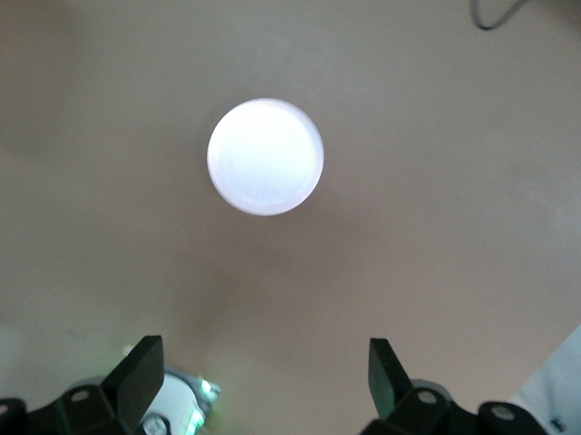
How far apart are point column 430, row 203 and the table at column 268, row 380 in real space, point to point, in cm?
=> 47.8 centimeters
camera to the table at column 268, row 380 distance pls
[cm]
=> 72.4 centimeters
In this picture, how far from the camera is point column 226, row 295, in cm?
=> 66.1 centimeters
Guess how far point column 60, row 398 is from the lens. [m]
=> 0.104 meters
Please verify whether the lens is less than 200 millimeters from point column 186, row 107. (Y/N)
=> N
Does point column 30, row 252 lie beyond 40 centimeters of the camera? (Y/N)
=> Y
